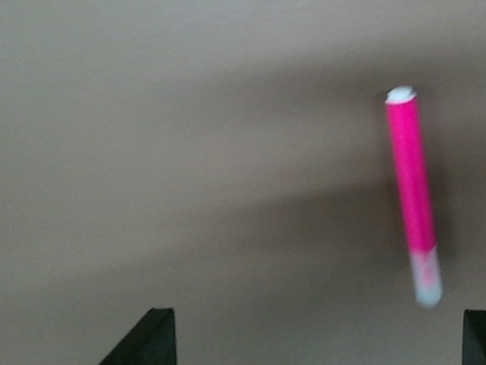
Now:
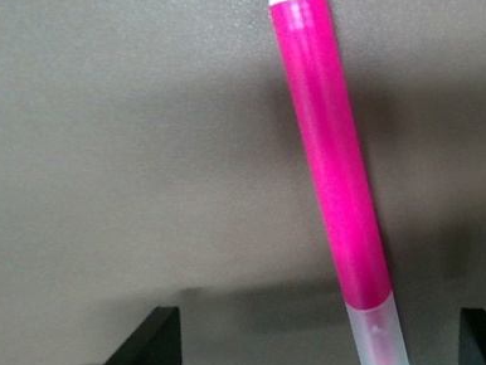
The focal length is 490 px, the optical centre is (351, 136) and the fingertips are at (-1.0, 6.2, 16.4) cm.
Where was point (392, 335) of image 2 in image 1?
[433, 269]
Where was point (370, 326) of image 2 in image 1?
[422, 264]
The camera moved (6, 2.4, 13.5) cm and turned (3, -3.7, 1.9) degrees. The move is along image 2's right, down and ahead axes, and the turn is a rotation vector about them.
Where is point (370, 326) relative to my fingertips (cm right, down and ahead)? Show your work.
Same point in image 1: (422, 264)
Lens distortion: small
Without the rotation = (422, 264) rotated by (-3, 3.7, -1.9) degrees = (461, 290)
Parallax in x = 461 - 370 = 91 px
Pixels from centre = 461 - 351 = 110 px
Depth = (focal length · move right - pixels from centre · move ahead) / parallax = (490 · 6 - 110 · 13.5) / 91 = (2940 - 1485) / 91 = 1455 / 91 = 16.0 cm
Right of the camera = (x - centre x) · depth / focal length = (370 - 351) · 16.0 / 490 = 0.6 cm
Down from the camera = (y - centre y) · depth / focal length = (326 - 136) · 16.0 / 490 = 6.2 cm
Offset = (right, down, depth) - fingertips = (0.6, 6.2, 16.0) - (-1.0, 6.2, 16.4) = (1.6, 0.0, -0.4) cm
Between the fingers? yes
